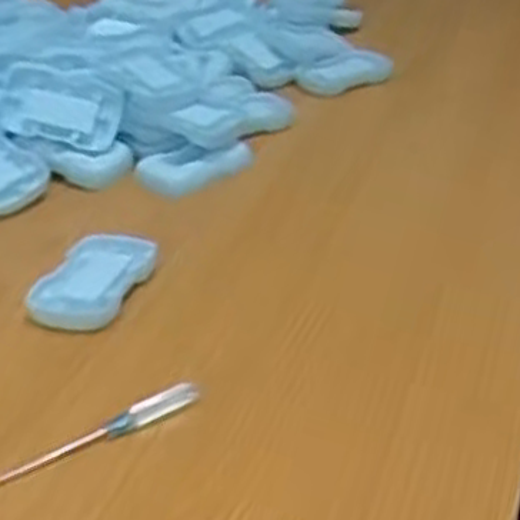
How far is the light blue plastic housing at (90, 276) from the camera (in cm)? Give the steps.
Edges: (138, 236), (47, 327)
True span ≈ 8.0 cm
Span in pixels = √((138 - 47)² + (327 - 236)²) = 129 px
Focal length ≈ 960 px
Distance from the camera = focal length · true span / span in pixels = 960 · 8.0 / 129 = 59.5 cm
